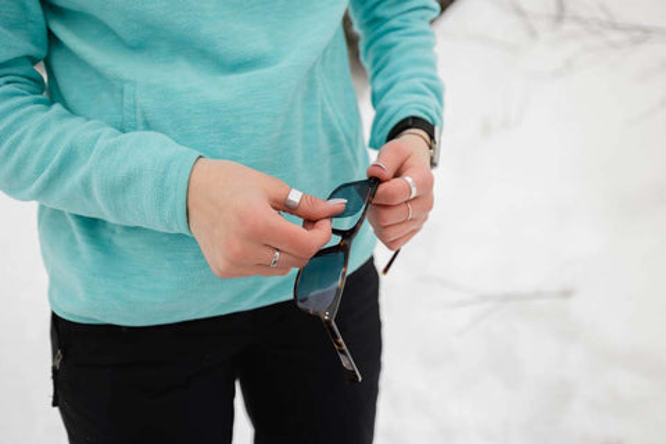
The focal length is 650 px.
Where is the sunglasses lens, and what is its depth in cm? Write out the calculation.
Position in the image: (319, 282)
Edges: (307, 310), (335, 251)
Size in the image = sqrt((335 - 307)^2 + (310 - 251)^2) = 65 px
Physical size ≈ 4.9 cm
Distance = focal length * physical size / size in the image = 650 * 4.9 / 65 = 49.0 cm
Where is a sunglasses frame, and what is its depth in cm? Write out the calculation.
Position in the image: (340, 285)
Edges: (346, 378), (351, 182)
Size in the image = sqrt((351 - 346)^2 + (378 - 182)^2) = 196 px
Physical size ≈ 14.4 cm
Distance = focal length * physical size / size in the image = 650 * 14.4 / 196 = 47.8 cm
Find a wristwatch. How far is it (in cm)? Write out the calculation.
Position in the image: (426, 129)
Edges: (400, 121), (439, 149)
Size in the image = sqrt((439 - 400)^2 + (149 - 121)^2) = 48 px
Physical size ≈ 4.6 cm
Distance = focal length * physical size / size in the image = 650 * 4.6 / 48 = 62.3 cm
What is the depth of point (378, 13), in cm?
67.5
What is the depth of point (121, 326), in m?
0.543
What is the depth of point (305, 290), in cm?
48.2
